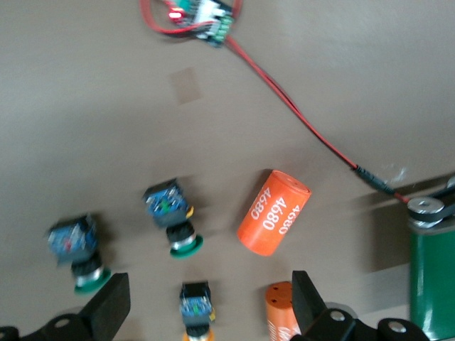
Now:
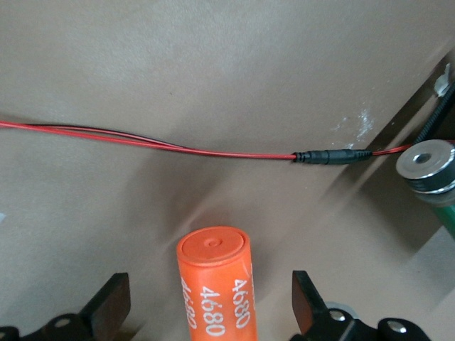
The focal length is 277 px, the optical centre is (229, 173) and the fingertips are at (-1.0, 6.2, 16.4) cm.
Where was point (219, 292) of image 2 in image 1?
[286, 205]
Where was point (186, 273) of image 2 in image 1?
[274, 185]
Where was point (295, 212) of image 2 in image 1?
[332, 198]
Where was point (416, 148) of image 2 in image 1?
[423, 198]
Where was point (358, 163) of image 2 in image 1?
[382, 194]
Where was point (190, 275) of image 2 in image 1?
[277, 187]
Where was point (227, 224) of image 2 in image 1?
[296, 179]
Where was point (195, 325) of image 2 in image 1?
[256, 217]
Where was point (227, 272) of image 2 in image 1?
[297, 198]
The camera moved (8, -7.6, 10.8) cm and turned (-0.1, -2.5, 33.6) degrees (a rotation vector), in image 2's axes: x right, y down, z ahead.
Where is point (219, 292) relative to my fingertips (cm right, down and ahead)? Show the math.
Match in image 1: (286, 205)
Lens distortion: small
Corrected for the turn = (286, 205) rotated by (0.1, 2.5, -33.6) degrees = (306, 164)
Shift in y = 164 - 292 = -128 px
Pixels from centre = 164 - 173 = -9 px
Depth = (focal length · move down - pixels from centre · move ahead) / shift = (277 · (-7.6) - (-9) · 10.8) / (-128) = (-2105.2 - (-97.2)) / (-128) = -2008 / (-128) = 15.7 cm
Right of the camera = (x - centre x) · depth / focal length = (219 - 229) · 15.7 / 277 = -0.6 cm
Down from the camera = (y - centre y) · depth / focal length = (292 - 173) · 15.7 / 277 = 6.7 cm
Offset = (right, down, depth) - fingertips = (-0.6, 6.7, 15.7) - (-1.0, 6.2, 16.4) = (0.4, 0.5, -0.7) cm
Between the fingers? yes
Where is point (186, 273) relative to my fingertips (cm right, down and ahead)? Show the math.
Match in image 1: (274, 185)
Lens distortion: small
Corrected for the turn = (274, 185) rotated by (0.1, 2.5, -33.6) degrees = (285, 154)
Shift in y = 154 - 273 = -119 px
Pixels from centre = 154 - 173 = -19 px
Depth = (focal length · move down - pixels from centre · move ahead) / shift = (277 · (-7.6) - (-19) · 10.8) / (-119) = (-2105.2 - (-205.2)) / (-119) = -1900 / (-119) = 16.0 cm
Right of the camera = (x - centre x) · depth / focal length = (186 - 229) · 16.0 / 277 = -2.5 cm
Down from the camera = (y - centre y) · depth / focal length = (273 - 173) · 16.0 / 277 = 5.8 cm
Offset = (right, down, depth) - fingertips = (-2.5, 5.8, 16.0) - (-1.0, 6.2, 16.4) = (-1.5, -0.4, -0.4) cm
Between the fingers? yes
